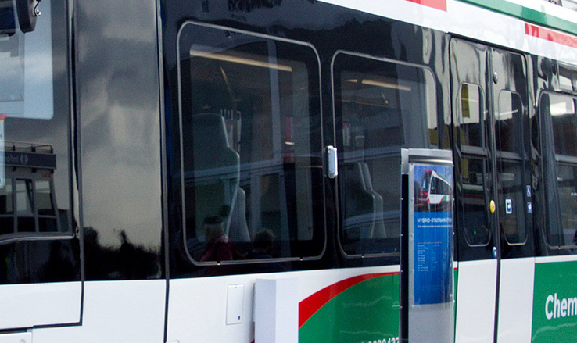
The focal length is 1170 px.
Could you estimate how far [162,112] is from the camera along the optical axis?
236 inches

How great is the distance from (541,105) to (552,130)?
0.26 metres

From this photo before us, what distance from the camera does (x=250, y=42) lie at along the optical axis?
6.72 meters

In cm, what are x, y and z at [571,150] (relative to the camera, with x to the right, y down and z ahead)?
(244, -19, 1042)

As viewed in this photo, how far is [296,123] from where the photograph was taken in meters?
7.05

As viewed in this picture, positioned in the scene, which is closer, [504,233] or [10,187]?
[10,187]

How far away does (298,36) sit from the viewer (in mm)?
7110

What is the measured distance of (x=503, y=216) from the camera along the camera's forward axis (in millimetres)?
9147

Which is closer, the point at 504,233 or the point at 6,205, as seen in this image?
the point at 6,205

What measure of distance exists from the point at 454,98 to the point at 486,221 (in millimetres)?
952

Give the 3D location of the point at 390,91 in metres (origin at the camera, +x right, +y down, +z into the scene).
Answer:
(0.69, -0.55, 8.02)

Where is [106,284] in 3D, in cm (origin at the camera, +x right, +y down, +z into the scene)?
(-86, 54, 553)

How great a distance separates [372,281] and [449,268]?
1.70ft

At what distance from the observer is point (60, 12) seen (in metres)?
5.46

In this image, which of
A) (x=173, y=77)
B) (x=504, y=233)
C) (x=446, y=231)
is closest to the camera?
(x=173, y=77)

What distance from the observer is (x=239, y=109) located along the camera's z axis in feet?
21.6

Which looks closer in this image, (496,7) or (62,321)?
(62,321)

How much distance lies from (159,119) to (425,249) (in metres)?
2.13

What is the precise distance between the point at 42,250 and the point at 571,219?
609cm

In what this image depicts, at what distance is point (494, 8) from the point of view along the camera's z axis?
952cm

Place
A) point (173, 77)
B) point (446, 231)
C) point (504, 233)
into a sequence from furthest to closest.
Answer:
point (504, 233) > point (446, 231) > point (173, 77)

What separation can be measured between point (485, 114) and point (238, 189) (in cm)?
324

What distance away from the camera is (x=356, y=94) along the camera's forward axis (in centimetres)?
764
